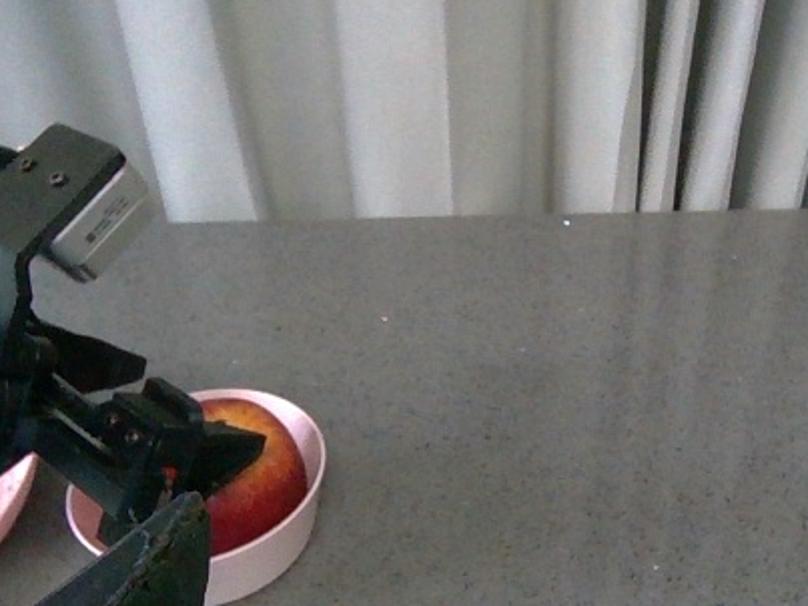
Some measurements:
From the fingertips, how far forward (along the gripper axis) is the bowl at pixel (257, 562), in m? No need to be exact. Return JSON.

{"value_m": 0.18}

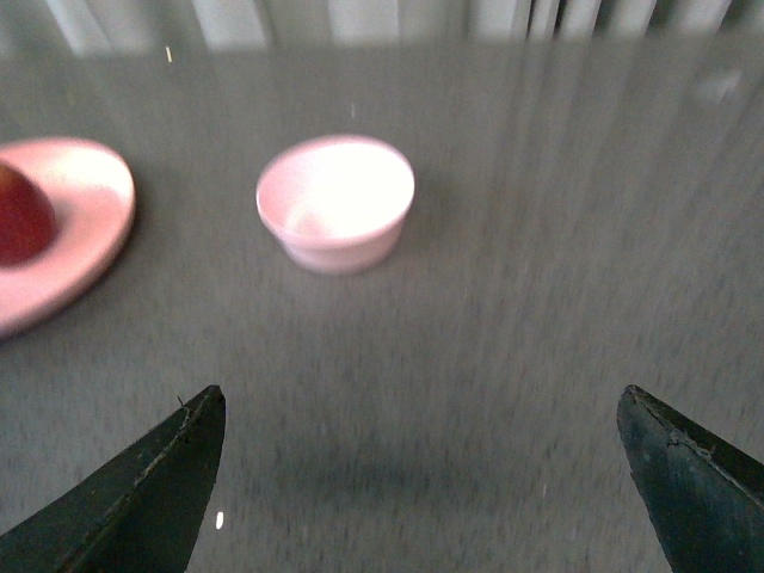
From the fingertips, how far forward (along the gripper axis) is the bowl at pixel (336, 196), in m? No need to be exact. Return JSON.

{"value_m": 0.33}

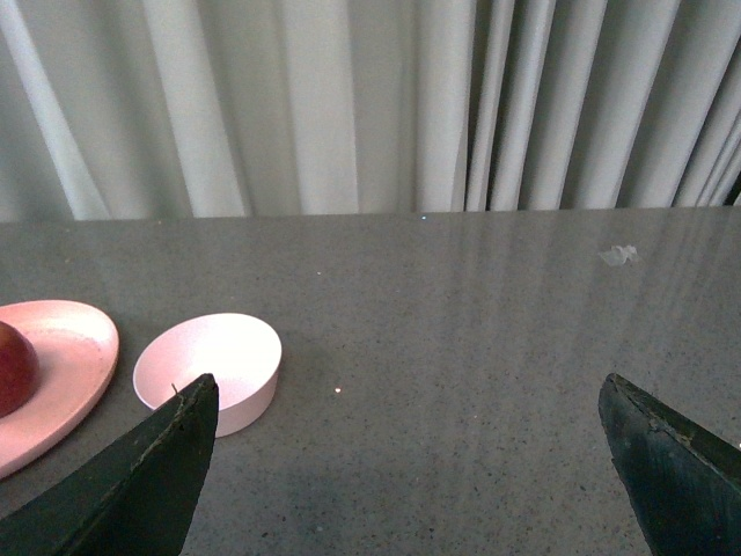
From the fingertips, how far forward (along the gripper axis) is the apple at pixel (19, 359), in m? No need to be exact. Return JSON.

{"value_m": 0.22}

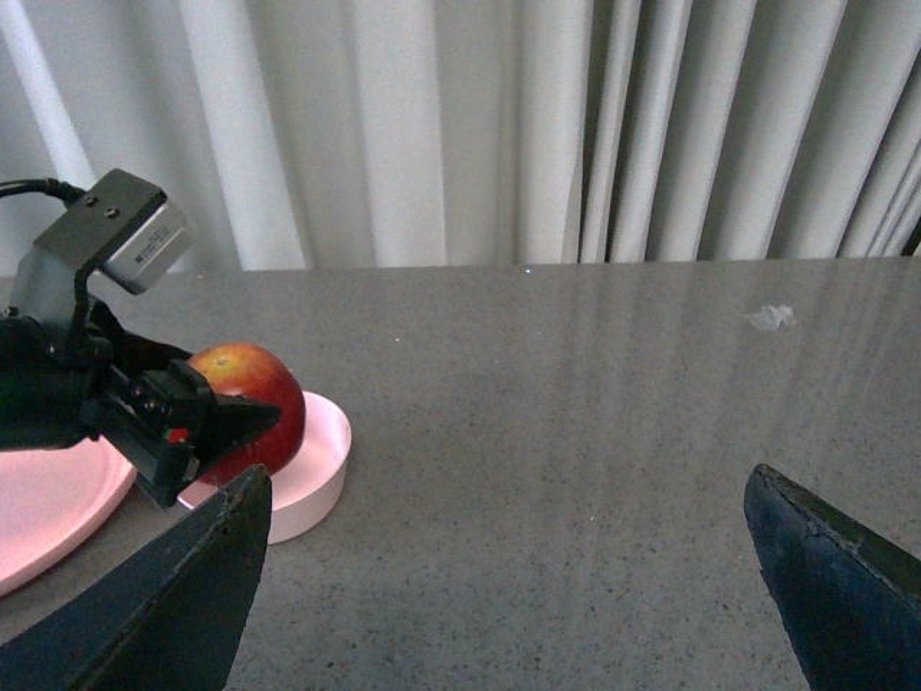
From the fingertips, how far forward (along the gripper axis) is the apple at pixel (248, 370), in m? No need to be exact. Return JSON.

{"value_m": 0.20}

